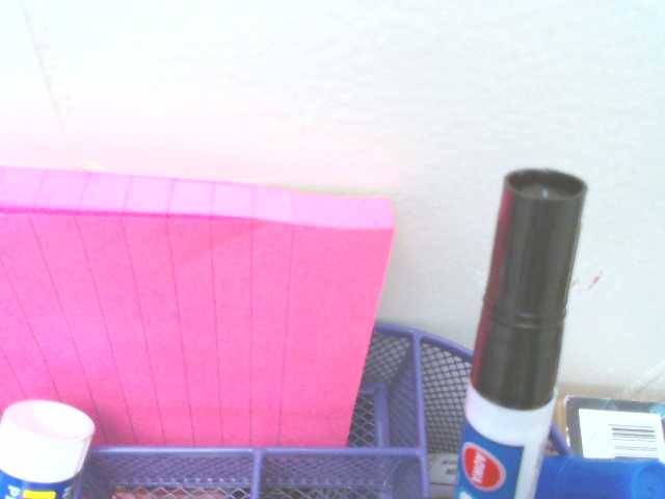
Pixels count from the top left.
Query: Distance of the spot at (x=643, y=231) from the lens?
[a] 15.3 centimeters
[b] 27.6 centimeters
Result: [a]
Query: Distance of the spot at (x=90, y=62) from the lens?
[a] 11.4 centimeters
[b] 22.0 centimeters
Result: [a]
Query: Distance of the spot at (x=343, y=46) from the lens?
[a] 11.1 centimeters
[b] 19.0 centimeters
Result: [a]
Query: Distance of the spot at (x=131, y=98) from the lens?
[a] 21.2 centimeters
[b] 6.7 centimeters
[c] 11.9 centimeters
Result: [c]
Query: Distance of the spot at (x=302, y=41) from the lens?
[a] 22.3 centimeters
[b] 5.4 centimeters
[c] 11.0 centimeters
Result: [c]
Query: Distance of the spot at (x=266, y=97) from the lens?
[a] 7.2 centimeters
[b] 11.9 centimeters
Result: [b]
